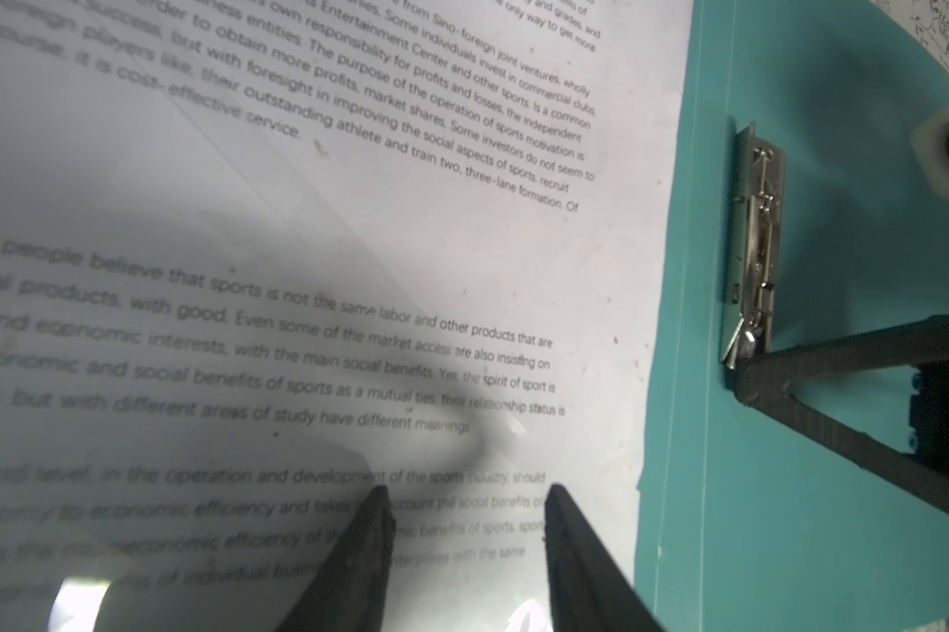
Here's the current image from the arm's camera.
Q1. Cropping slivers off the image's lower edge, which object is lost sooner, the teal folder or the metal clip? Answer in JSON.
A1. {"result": "the teal folder"}

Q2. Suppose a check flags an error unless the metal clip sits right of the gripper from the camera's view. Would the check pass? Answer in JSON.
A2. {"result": "yes"}

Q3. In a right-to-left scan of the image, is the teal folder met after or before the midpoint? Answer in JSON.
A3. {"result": "before"}

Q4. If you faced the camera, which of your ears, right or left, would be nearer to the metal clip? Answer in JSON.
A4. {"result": "left"}

